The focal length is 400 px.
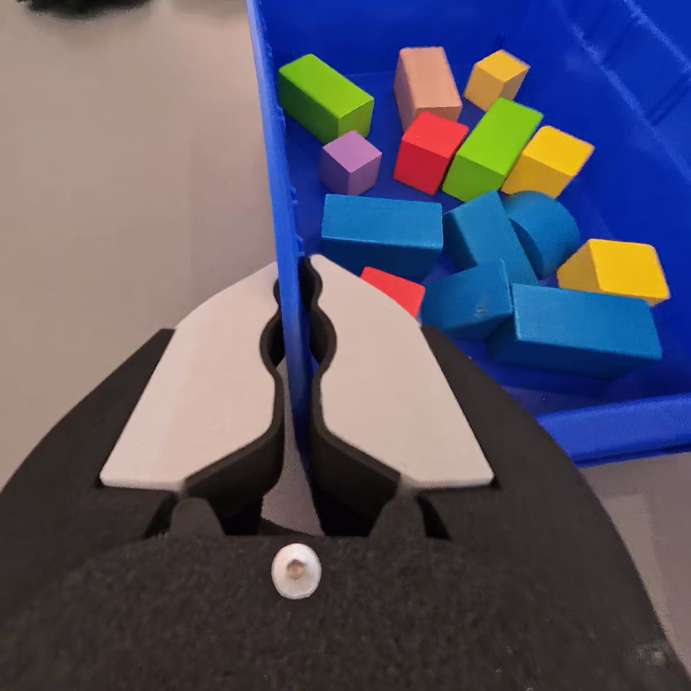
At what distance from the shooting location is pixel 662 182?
0.688 feet

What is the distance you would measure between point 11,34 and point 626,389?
49.8 centimetres

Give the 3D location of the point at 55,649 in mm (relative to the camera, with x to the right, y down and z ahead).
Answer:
(-31, 32, 44)

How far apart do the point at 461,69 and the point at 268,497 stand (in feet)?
1.040

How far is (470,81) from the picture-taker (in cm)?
26.5

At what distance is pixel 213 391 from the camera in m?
0.078

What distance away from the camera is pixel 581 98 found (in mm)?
238

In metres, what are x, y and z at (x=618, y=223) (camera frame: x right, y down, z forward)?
(0.150, -0.072, 0.235)

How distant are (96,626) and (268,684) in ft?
0.065

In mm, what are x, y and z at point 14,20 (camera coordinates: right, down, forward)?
(-284, -279, 277)

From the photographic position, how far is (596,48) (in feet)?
0.738

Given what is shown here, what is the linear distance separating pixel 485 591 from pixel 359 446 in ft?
0.084

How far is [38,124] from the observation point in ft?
0.786

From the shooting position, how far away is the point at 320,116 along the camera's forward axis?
0.233 meters

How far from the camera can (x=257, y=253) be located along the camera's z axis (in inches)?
8.72

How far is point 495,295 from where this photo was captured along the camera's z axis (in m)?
0.192

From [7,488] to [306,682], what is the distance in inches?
2.03
